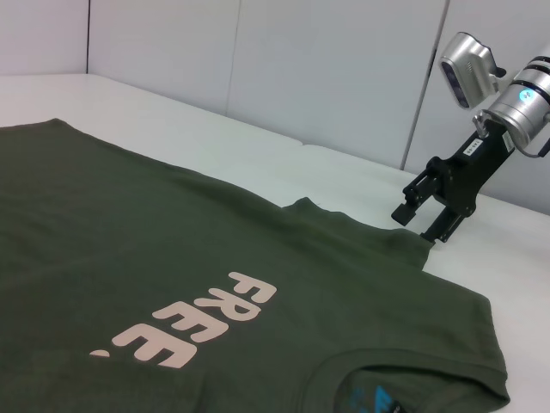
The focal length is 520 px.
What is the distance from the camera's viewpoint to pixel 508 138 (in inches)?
21.98

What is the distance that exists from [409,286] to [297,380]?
0.181 meters

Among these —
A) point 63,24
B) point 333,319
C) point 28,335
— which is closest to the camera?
point 28,335

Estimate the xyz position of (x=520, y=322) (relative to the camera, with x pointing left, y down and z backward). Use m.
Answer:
(-0.220, 0.099, -0.463)

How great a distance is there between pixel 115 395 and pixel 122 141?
51.1 cm

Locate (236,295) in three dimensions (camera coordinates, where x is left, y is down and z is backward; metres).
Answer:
(0.026, 0.070, -0.422)

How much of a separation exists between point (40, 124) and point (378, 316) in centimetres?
56.5

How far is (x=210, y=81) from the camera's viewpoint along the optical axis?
99.6 centimetres

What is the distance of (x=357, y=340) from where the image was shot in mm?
389

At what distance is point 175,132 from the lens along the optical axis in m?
0.839

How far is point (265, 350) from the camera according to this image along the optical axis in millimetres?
361

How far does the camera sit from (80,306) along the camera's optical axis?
37.5 centimetres

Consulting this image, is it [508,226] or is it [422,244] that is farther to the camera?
[508,226]

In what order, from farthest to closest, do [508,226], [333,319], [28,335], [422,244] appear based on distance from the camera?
[508,226] → [422,244] → [333,319] → [28,335]

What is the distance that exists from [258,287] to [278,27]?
59.8cm

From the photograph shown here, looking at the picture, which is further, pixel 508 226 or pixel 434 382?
pixel 508 226

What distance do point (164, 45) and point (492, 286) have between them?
2.532 ft

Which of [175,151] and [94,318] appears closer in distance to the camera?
[94,318]

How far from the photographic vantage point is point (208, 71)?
39.13 inches

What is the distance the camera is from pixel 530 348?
427 millimetres

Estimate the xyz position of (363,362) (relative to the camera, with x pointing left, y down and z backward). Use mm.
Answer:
(-65, 106, -363)

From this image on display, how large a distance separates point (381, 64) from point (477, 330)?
0.518 m

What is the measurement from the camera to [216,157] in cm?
75.7
